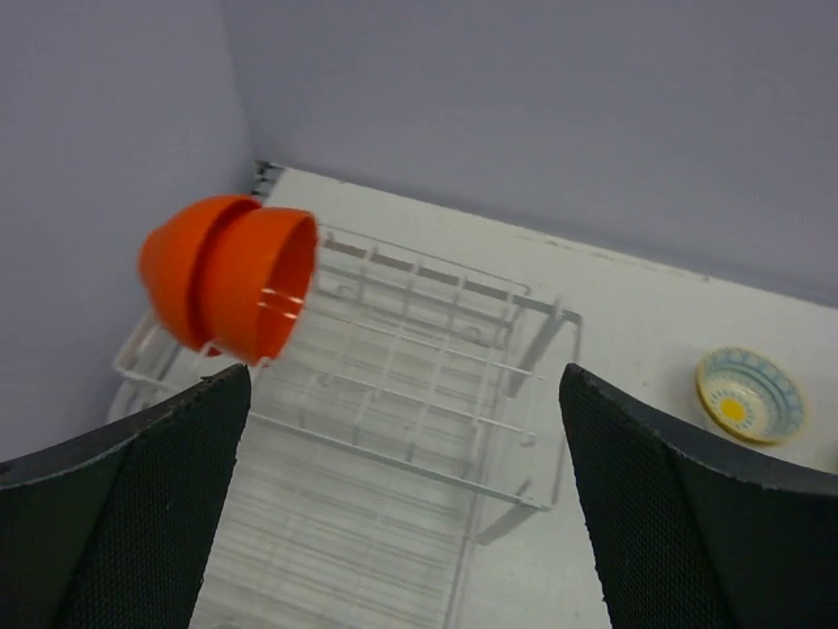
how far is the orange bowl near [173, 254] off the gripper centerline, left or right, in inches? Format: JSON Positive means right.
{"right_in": -5.5}
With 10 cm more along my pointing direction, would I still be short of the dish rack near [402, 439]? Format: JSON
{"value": true}
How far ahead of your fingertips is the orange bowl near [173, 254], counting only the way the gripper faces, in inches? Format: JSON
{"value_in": 5.7}
